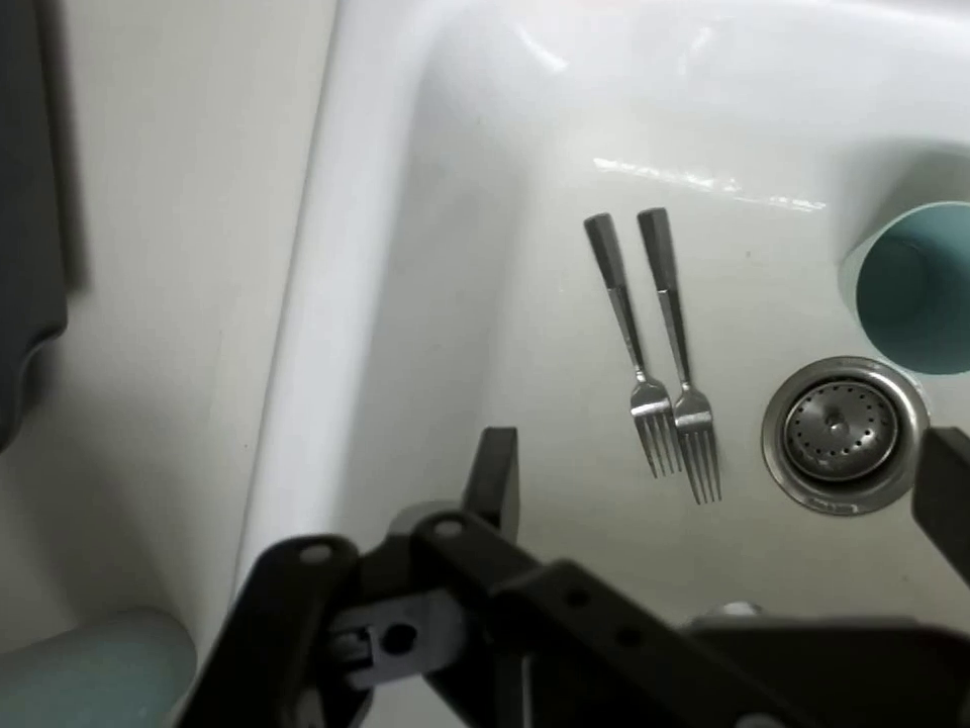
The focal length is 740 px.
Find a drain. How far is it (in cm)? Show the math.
Location: (842, 432)
Edges: (821, 511), (863, 358)
Apparent size = sqrt((863 - 821)^2 + (511 - 358)^2) = 159 px
Physical size: about 11.3 cm
Depth = focal length * physical size / apparent size = 740 * 11.3 / 159 = 52.6 cm
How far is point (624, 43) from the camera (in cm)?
37.9
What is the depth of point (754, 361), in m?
0.525
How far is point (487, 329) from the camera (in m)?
0.516
